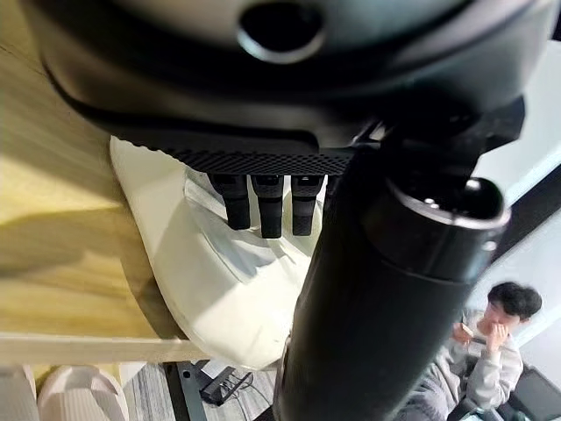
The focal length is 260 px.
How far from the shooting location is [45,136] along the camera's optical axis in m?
0.163

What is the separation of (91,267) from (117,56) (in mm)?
114

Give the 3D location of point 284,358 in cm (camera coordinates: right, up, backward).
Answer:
(-0.3, -5.0, -9.6)

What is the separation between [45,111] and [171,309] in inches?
6.46

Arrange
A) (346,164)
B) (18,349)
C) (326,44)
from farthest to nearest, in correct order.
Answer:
(18,349) > (346,164) > (326,44)

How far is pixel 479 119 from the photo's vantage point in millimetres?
49

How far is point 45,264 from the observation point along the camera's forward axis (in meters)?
0.108

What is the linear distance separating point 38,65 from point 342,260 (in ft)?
0.882

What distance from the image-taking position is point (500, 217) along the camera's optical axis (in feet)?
0.161

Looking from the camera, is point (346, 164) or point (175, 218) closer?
point (346, 164)

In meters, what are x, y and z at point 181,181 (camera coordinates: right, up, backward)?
(-0.066, 0.022, -0.158)

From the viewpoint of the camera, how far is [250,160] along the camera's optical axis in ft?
0.256

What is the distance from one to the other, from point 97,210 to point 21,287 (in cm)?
6.3

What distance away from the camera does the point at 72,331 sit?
9.9cm

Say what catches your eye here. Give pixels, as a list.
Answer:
- seated person [491,351]

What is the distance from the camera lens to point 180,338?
132 millimetres

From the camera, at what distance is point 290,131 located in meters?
0.055

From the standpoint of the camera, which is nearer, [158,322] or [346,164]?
[346,164]
